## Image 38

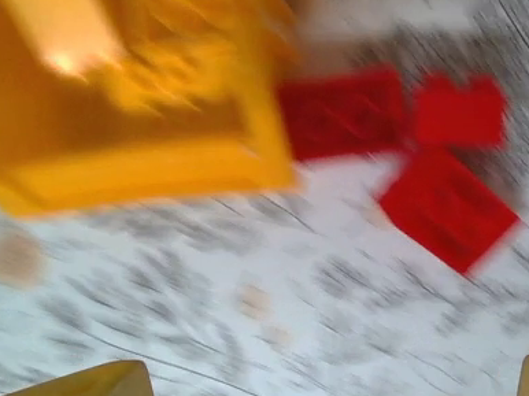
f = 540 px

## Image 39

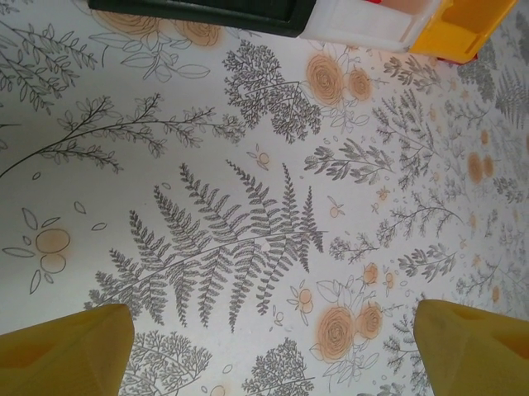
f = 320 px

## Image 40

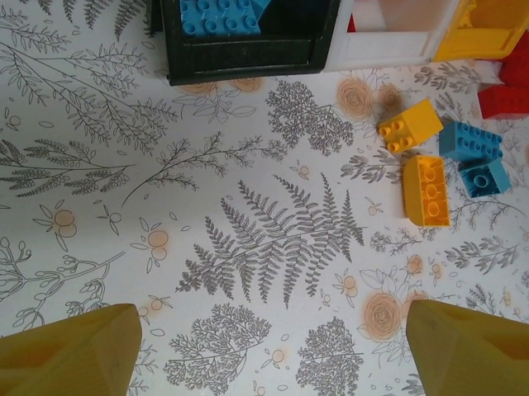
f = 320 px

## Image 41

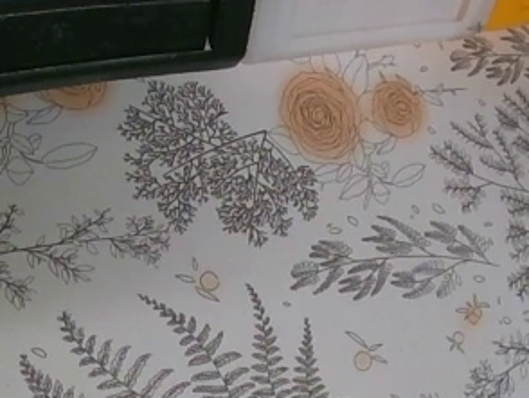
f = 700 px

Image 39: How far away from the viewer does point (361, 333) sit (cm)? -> 25.6 cm
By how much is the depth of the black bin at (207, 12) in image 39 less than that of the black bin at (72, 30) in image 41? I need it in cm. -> 5.6 cm
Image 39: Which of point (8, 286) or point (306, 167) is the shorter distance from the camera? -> point (8, 286)
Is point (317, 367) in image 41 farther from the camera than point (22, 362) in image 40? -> yes
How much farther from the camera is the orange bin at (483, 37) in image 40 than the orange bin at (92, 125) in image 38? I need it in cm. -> 7.3 cm
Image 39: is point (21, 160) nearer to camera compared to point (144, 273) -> yes
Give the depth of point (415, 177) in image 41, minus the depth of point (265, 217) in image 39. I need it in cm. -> 11.1 cm
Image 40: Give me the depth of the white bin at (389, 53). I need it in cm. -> 27.1 cm
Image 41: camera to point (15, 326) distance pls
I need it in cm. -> 22.2 cm
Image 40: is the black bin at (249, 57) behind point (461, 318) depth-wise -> yes
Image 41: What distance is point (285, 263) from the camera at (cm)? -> 27.8 cm
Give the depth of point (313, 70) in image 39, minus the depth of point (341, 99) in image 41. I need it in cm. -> -6.8 cm
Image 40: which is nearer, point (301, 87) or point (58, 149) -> point (58, 149)
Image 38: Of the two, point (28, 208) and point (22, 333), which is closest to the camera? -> point (28, 208)
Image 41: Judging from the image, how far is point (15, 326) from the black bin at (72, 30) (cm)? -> 9.6 cm
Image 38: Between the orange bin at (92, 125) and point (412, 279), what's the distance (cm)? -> 15.3 cm
